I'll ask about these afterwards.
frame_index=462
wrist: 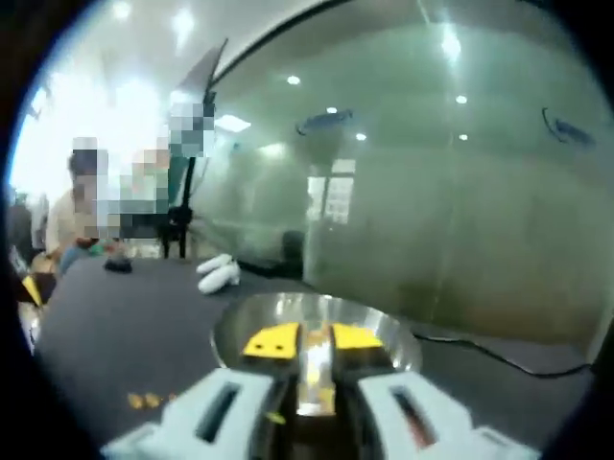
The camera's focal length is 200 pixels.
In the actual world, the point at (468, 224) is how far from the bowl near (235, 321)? ~46.1 cm
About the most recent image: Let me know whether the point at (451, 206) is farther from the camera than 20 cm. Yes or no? yes
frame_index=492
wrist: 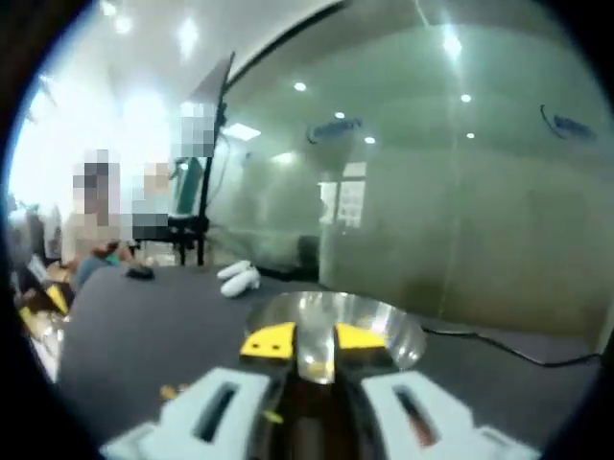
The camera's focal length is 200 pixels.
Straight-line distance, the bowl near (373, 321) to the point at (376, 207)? ~35.5 cm
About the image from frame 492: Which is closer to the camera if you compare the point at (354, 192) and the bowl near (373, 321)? the bowl near (373, 321)
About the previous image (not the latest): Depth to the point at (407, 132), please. ~43.5 cm
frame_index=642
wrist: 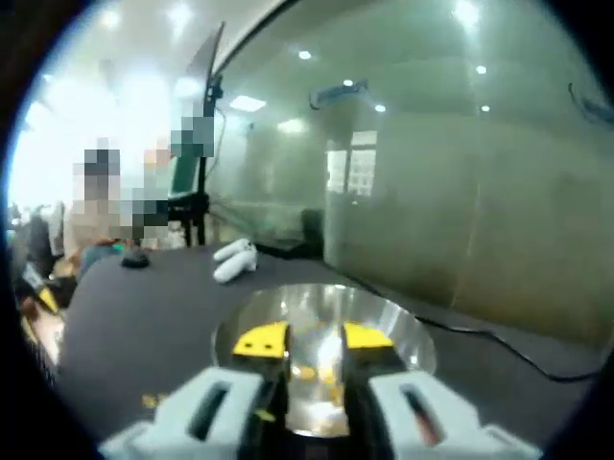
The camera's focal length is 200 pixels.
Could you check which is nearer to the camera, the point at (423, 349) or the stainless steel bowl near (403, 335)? the point at (423, 349)
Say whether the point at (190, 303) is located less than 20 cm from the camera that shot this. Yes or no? no
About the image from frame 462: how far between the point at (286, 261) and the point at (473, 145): ~68.2 cm
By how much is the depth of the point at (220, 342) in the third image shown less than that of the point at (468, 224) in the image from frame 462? 20.4 cm
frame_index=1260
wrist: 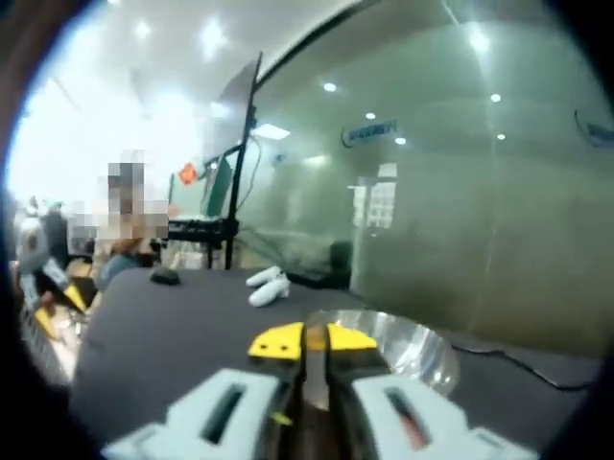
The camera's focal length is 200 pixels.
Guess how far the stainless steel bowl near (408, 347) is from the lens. ~21.9 cm
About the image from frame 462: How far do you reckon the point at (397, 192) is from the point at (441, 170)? ~12.6 cm
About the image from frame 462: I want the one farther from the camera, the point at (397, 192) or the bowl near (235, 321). the point at (397, 192)
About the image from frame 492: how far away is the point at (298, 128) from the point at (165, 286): ~74.8 cm
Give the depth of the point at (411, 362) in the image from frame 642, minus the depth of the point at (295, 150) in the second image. -63.0 cm
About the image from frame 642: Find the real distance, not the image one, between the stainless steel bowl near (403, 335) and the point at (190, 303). ~35.5 cm
